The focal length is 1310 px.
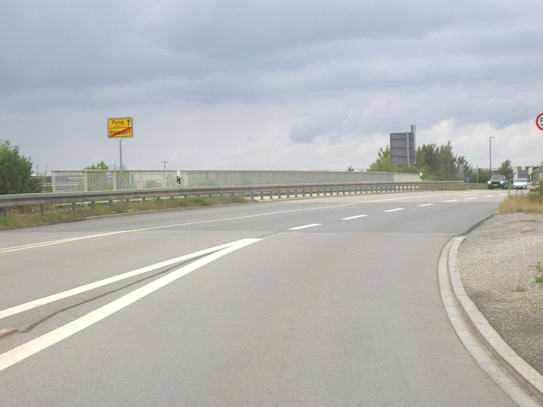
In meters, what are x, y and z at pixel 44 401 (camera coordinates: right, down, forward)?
(-1.57, 1.35, 9.01)

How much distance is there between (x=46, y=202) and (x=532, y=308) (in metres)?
23.5

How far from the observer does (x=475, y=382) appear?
9.90 m

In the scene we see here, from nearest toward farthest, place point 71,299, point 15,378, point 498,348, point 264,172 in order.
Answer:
point 15,378, point 498,348, point 71,299, point 264,172

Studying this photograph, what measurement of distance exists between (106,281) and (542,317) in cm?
722

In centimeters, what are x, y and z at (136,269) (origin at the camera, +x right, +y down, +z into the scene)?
(-214, 103, 2070)

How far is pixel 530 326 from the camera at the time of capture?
12.9m

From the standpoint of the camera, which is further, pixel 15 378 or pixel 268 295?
pixel 268 295

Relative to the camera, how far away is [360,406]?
8.88 meters

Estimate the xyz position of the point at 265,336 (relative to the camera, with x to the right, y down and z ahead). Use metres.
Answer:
(-0.05, 1.29, 12.81)

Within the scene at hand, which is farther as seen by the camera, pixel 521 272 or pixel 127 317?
pixel 521 272

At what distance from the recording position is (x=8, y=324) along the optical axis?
44.8 feet

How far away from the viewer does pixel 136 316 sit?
14.3 metres

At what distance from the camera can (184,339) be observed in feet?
40.8

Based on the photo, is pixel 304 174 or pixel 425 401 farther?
pixel 304 174

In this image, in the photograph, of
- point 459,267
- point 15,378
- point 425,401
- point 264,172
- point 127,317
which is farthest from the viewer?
point 264,172

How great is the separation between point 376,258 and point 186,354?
11.2 m

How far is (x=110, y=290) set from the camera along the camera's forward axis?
56.7 ft

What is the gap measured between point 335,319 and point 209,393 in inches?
188

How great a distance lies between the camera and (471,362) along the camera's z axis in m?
11.0

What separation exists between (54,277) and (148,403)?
1058 centimetres

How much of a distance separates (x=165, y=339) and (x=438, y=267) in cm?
905

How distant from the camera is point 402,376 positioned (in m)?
10.1
